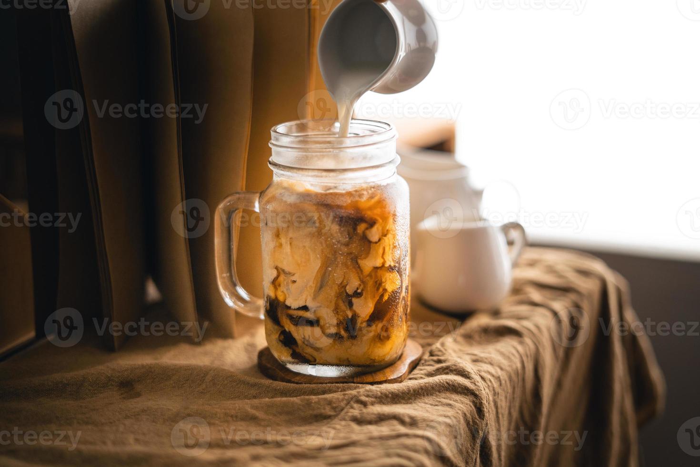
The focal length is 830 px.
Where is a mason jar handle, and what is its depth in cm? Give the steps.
Pixel: (229, 253)
Edge pixels: (231, 195), (238, 310)
Apparent size = sqrt((238 - 231)^2 + (310 - 195)^2) = 115 px
Real size: about 6.3 cm
Depth = focal length * real size / apparent size = 830 * 6.3 / 115 = 45.5 cm
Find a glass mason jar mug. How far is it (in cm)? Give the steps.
Pixel: (326, 250)
Edge pixels: (326, 122), (328, 376)
Apparent size = sqrt((328 - 326)^2 + (376 - 122)^2) = 254 px
Real size: about 13.0 cm
Depth = focal length * real size / apparent size = 830 * 13.0 / 254 = 42.5 cm
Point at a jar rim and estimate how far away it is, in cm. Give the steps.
Pixel: (330, 134)
Edge pixels: (272, 136), (395, 133)
Apparent size = sqrt((395 - 272)^2 + (136 - 133)^2) = 123 px
Real size: about 6.5 cm
Depth = focal length * real size / apparent size = 830 * 6.5 / 123 = 43.9 cm
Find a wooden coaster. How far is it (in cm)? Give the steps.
Pixel: (367, 378)
Edge pixels: (262, 372), (417, 364)
Apparent size = sqrt((417 - 262)^2 + (372 - 364)^2) = 155 px
Real size: about 8.4 cm
Depth = focal length * real size / apparent size = 830 * 8.4 / 155 = 45.0 cm
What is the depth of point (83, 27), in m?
0.42
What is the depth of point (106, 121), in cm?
44.4
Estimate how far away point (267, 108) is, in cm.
48.9
